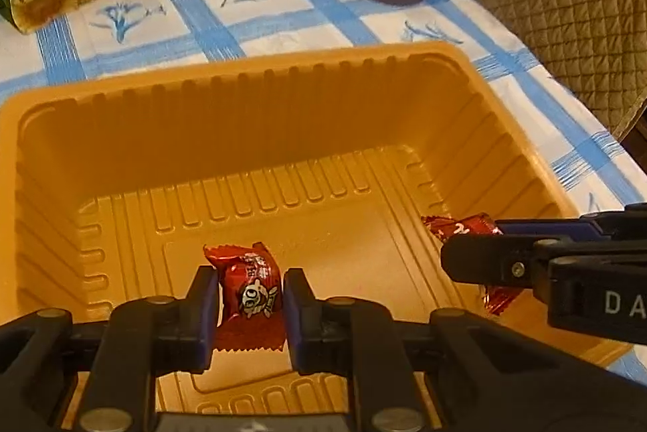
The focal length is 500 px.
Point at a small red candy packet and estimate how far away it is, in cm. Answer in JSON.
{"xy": [252, 320], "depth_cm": 13.7}
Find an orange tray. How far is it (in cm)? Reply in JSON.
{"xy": [323, 157], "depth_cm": 31.1}
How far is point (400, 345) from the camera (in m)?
0.080
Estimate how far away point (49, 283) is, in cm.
20.5
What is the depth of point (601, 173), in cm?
32.6
